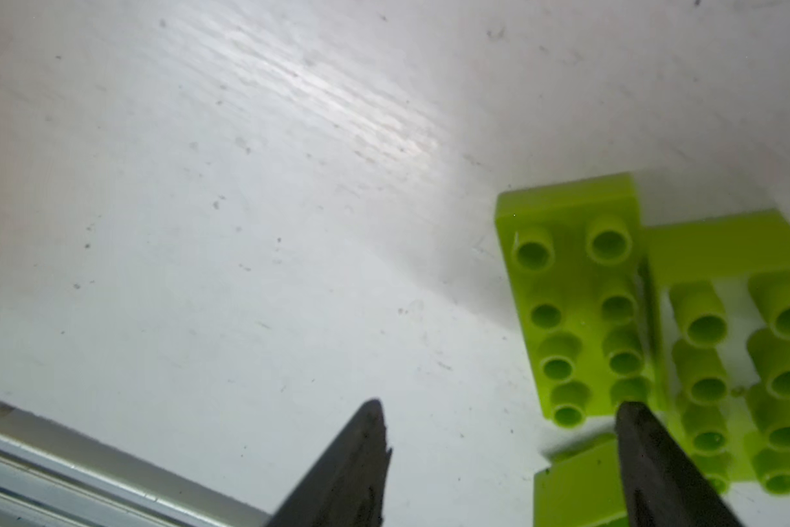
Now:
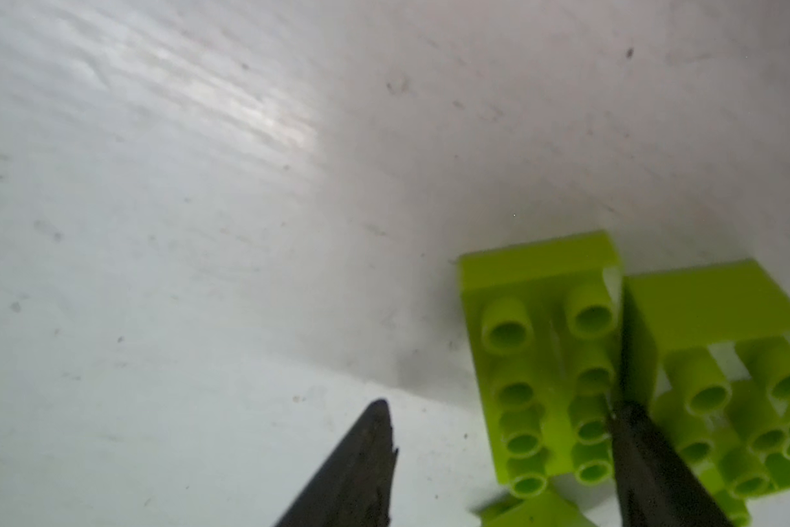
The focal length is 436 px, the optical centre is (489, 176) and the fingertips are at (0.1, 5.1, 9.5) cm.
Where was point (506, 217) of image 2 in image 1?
[581, 154]
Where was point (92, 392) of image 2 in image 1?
[256, 283]
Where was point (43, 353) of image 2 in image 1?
[228, 245]
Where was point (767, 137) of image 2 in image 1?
out of view
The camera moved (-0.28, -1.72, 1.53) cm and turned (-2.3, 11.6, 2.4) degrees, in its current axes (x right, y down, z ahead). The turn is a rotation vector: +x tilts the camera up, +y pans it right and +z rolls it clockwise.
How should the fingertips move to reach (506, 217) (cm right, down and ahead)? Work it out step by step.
Same point in image 1: (581, 154)
Lens distortion: small
Corrected for the turn = (581, 154) rotated by (2.3, -11.6, -2.4) degrees = (490, 135)
Shift in y = 135 − 217 = -82 px
Pixels from centre = 135 − 176 = -41 px
Depth = (focal length × move down − pixels from centre × move ahead) ÷ shift = (436 × (-1.72) − (-41) × 1.53) ÷ (-82) = (-749.92 − (-62.73)) ÷ (-82) = -687.19 ÷ (-82) = 8.4 cm
Right of the camera = (x − centre x) × depth ÷ focal length = (506 − 489) × 8.4 ÷ 436 = 0.3 cm
Down from the camera = (y − centre y) × depth ÷ focal length = (217 − 176) × 8.4 ÷ 436 = 0.8 cm
From the fingertips = (right, down, depth) − fingertips = (0.3, 0.8, 8.4) − (0.1, 5.1, 9.5) = (0.2, -4.3, -1.1) cm
Between the fingers? no
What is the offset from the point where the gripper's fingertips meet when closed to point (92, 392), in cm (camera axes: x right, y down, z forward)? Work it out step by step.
Same point in image 1: (256, 283)
Lens distortion: small
Corrected for the turn = (256, 283) rotated by (2.3, -11.6, -2.4) degrees = (136, 291)
Shift in y = 291 − 392 = -101 px
Pixels from centre = 291 − 176 = 115 px
Depth = (focal length × move down − pixels from centre × move ahead) ÷ shift = (436 × (-1.72) − 115 × 1.53) ÷ (-101) = (-749.92 − 175.95) ÷ (-101) = -925.87 ÷ (-101) = 9.2 cm
Right of the camera ≈ -8.4 cm
Down from the camera ≈ 4.3 cm
From the fingertips = (right, down, depth) − fingertips = (-8.4, 4.3, 9.2) − (0.1, 5.1, 9.5) = (-8.5, -0.8, -0.3) cm
Between the fingers? no
